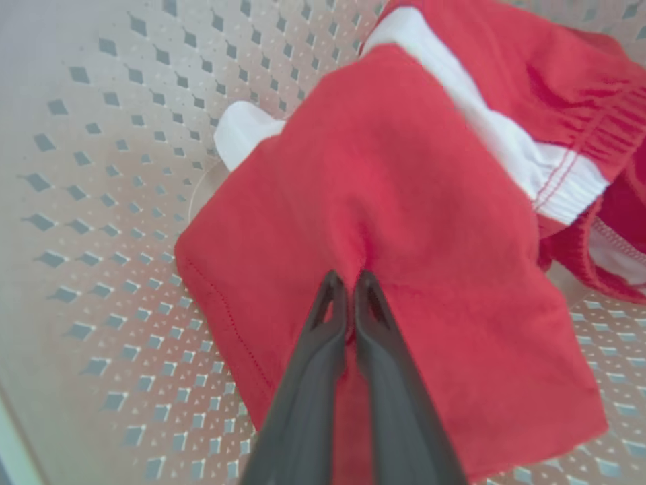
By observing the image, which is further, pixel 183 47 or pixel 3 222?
pixel 183 47

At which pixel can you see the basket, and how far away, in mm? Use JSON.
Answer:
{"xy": [94, 221], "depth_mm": 150}

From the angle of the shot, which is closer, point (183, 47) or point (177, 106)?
point (183, 47)

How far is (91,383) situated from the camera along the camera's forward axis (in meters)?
0.116

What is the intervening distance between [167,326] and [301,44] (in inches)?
6.24

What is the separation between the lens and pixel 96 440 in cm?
10.6

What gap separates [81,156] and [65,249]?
4.0cm

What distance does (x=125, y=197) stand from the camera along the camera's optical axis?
0.170 m

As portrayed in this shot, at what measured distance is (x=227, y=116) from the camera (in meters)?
0.182

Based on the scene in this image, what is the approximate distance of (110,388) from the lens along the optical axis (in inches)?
4.78

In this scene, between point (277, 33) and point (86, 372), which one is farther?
point (277, 33)

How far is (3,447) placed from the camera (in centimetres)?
8.3

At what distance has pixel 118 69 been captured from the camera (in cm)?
13.6

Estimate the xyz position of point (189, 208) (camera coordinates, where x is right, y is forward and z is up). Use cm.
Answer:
(-8.2, 21.3, 2.1)

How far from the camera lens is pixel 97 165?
15.2 centimetres

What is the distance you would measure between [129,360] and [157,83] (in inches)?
4.71

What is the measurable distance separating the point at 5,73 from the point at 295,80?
129 mm

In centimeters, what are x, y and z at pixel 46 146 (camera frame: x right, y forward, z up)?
(-10.2, 12.8, 3.5)
